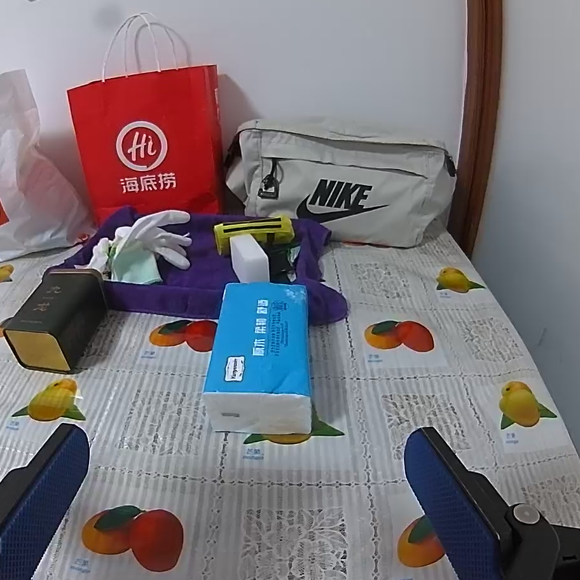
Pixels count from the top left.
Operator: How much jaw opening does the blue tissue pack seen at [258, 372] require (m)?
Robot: 0.09 metres.
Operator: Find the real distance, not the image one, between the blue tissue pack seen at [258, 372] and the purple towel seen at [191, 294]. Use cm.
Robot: 17 centimetres.
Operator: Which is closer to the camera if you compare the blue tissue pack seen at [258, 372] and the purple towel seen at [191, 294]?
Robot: The blue tissue pack.
